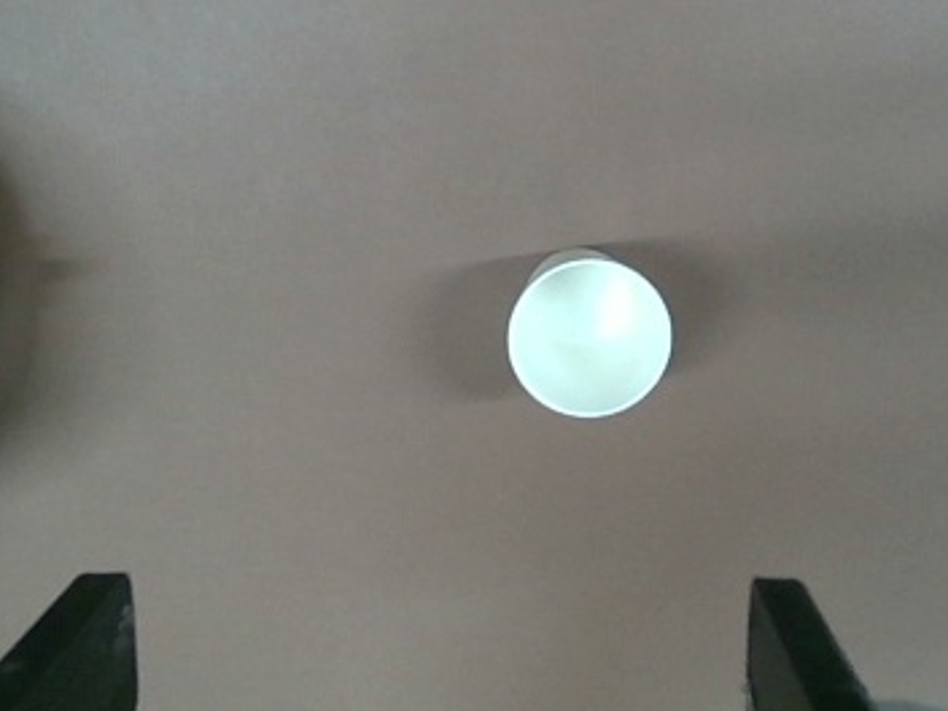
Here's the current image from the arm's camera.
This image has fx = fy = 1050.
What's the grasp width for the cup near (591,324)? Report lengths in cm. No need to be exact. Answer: approximately 8 cm
